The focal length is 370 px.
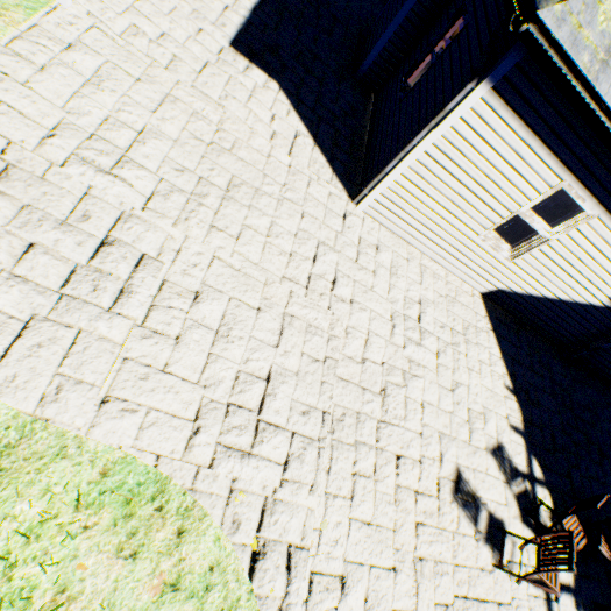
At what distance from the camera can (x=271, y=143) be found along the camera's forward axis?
6.35 m

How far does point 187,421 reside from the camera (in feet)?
12.3

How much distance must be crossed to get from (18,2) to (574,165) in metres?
7.61

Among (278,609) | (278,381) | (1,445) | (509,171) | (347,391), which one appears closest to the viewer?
(1,445)

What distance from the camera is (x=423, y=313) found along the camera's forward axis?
262 inches

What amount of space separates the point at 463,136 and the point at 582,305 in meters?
4.98

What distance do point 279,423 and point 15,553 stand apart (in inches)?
95.8

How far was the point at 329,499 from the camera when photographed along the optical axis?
418 centimetres

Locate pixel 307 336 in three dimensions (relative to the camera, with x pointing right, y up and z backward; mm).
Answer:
(43, -436, -5026)

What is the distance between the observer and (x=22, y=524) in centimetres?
281

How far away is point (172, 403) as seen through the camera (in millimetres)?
3767

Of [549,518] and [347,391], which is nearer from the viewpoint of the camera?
[347,391]

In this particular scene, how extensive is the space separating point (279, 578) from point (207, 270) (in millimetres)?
3451

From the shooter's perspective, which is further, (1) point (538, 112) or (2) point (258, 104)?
(2) point (258, 104)

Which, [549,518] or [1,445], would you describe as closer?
[1,445]

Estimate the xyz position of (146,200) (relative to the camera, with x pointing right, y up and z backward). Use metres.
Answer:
(-1.88, 1.23, -4.62)

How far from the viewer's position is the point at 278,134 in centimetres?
655

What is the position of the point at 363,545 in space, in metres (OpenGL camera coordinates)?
(0.69, -2.81, -4.15)

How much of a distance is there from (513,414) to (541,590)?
9.19ft

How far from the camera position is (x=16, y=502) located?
2878mm

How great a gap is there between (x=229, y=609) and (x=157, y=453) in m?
1.55

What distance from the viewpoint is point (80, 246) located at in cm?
399

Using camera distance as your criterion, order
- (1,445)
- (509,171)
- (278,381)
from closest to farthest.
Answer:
1. (1,445)
2. (278,381)
3. (509,171)
